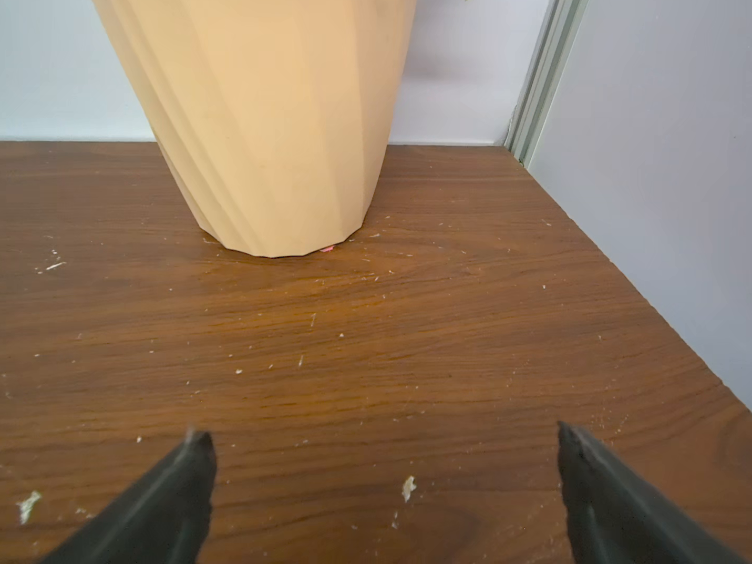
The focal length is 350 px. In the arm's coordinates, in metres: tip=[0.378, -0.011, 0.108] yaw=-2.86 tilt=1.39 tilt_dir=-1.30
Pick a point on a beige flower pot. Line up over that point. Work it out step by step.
Beige flower pot: pixel (259, 32)
Going straight down, the gripper lands at: (370, 563)
Gap right in the image ~ -0.061 m
Gap up in the image ~ 0.147 m
Image right, in the arm's axes = (cos(yaw), sin(yaw)) = (cos(-2.86), sin(-2.86)) = (-0.961, -0.278)
Image up, in the arm's axes = (-sin(yaw), cos(yaw)) = (0.278, -0.961)
Move = gap right * image right + gap up * image up = -0.061 * (-0.961, -0.278) + 0.147 * (0.278, -0.961) = (0.099, -0.124) m
New position = tip + move = (0.378, -0.011) + (0.099, -0.124) = (0.477, -0.135) m
Length of the move = sqrt(0.099**2 + (-0.124)**2) = 0.159 m
Lined up to begin with (within 0.02 m)? 0.159 >= 0.02, so no
